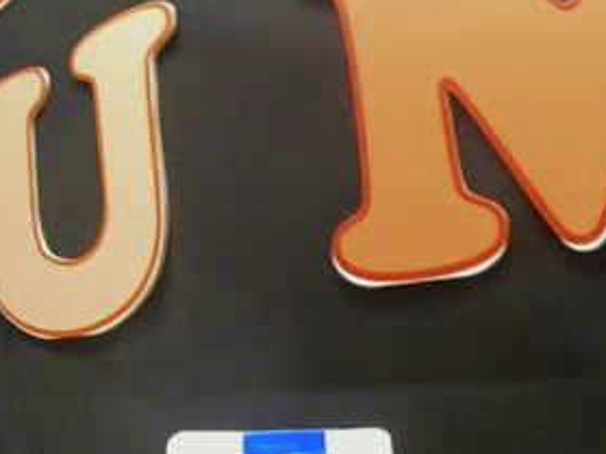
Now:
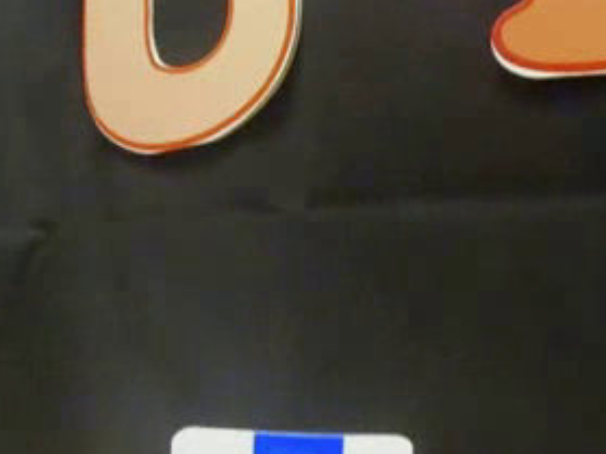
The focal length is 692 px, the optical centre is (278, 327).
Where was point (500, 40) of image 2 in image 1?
[339, 251]
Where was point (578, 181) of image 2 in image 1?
[414, 373]
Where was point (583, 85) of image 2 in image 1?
[414, 290]
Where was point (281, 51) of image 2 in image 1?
[152, 254]
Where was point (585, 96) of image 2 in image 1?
[417, 297]
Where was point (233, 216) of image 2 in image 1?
[124, 399]
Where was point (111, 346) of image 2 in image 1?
out of view
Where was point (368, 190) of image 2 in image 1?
[236, 381]
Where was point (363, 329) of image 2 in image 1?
out of view
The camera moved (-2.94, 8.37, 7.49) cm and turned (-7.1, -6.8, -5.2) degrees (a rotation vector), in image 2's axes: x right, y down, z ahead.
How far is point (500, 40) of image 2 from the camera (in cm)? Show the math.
Match in image 1: (339, 251)
Lens distortion: too large to triangulate
Depth ≈ 36.9 cm
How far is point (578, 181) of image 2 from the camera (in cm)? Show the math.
Match in image 1: (414, 373)
Lens distortion: too large to triangulate
Depth ≈ 35.9 cm
